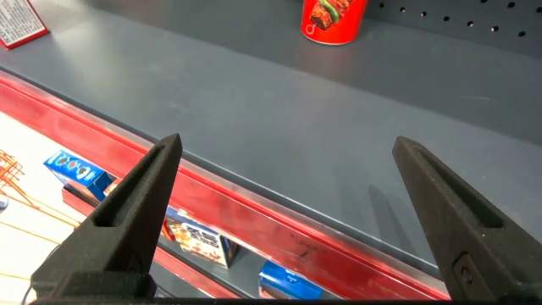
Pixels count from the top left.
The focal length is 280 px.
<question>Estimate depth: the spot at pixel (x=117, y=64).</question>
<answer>Around 24.0 centimeters</answer>
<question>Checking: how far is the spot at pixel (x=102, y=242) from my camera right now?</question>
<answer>Around 6.7 centimeters</answer>
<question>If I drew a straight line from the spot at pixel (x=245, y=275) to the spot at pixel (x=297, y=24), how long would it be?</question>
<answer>Around 44.8 centimeters</answer>
